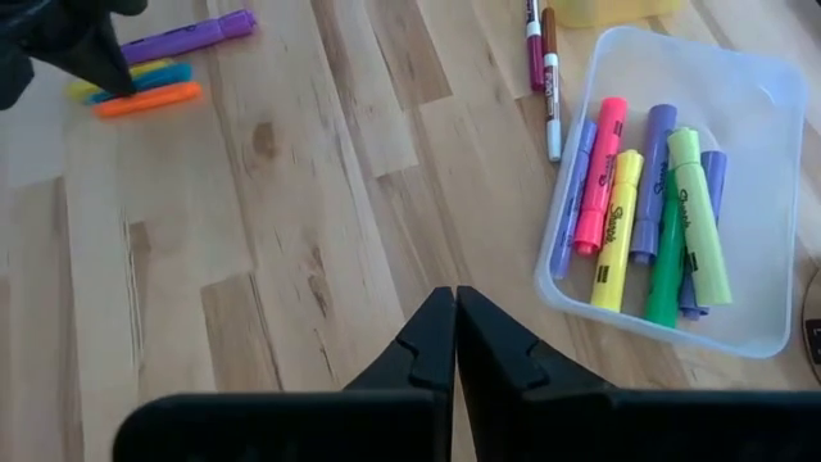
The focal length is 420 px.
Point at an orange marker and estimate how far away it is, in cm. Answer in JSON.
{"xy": [181, 91], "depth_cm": 33.2}
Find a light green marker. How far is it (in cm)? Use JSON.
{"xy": [706, 256], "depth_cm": 25.3}
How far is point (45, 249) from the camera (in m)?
0.301
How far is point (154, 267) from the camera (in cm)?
29.5
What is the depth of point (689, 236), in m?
0.262
